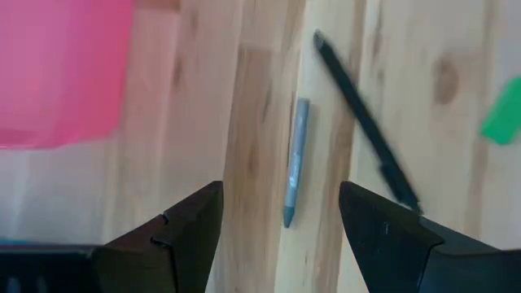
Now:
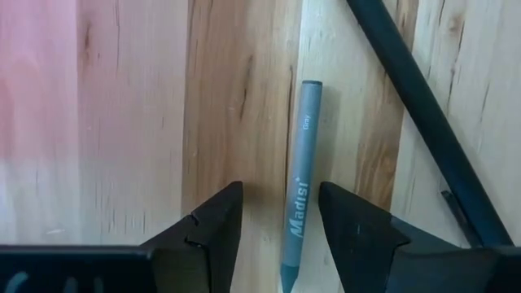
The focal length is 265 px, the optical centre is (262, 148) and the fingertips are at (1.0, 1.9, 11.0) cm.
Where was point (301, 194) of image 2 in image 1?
[296, 161]
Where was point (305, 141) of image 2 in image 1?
[300, 130]
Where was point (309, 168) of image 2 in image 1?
[302, 147]
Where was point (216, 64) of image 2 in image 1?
[250, 92]
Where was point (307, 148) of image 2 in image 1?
[301, 134]
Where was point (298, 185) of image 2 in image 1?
[295, 156]
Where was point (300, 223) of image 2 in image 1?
[296, 179]
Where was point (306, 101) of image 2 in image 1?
[301, 108]
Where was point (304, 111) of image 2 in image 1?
[300, 115]
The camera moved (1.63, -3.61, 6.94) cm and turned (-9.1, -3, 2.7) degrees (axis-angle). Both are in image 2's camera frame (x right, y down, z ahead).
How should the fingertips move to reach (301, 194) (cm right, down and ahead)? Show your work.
In image 1: (296, 161)
Lens distortion: small
Without the rotation = (296, 161) rotated by (9.1, 3, -2.7) degrees = (310, 117)
Disparity in y = 117 - 194 = -77 px
Pixels from centre = 117 - 148 = -31 px
Depth = (focal length * move down - pixels from centre * move ahead) / disparity = (265 * (-3.61) - (-31) * 6.94) / (-77) = (-956.65 - (-215.14)) / (-77) = -741.51 / (-77) = 9.6 cm
Right of the camera = (x - centre x) * depth / focal length = (301 - 262) * 9.6 / 265 = 1.4 cm
Down from the camera = (y - centre y) * depth / focal length = (194 - 148) * 9.6 / 265 = 1.7 cm
Offset = (right, down, depth) - fingertips = (1.4, 1.7, 9.6) - (1.0, 1.9, 11.0) = (0.4, -0.2, -1.4) cm
Between the fingers? yes
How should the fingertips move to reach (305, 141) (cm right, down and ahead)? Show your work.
In image 1: (300, 130)
Lens distortion: small
Without the rotation = (300, 130) rotated by (9.1, 3, -2.7) degrees = (313, 84)
Disparity in y = 84 - 141 = -57 px
Pixels from centre = 84 - 148 = -64 px
Depth = (focal length * move down - pixels from centre * move ahead) / disparity = (265 * (-3.61) - (-64) * 6.94) / (-57) = (-956.65 - (-444.16)) / (-57) = -512.49 / (-57) = 9.0 cm
Right of the camera = (x - centre x) * depth / focal length = (305 - 262) * 9.0 / 265 = 1.5 cm
Down from the camera = (y - centre y) * depth / focal length = (141 - 148) * 9.0 / 265 = -0.2 cm
Offset = (right, down, depth) - fingertips = (1.5, -0.2, 9.0) - (1.0, 1.9, 11.0) = (0.5, -2.1, -2.0) cm
Between the fingers? no
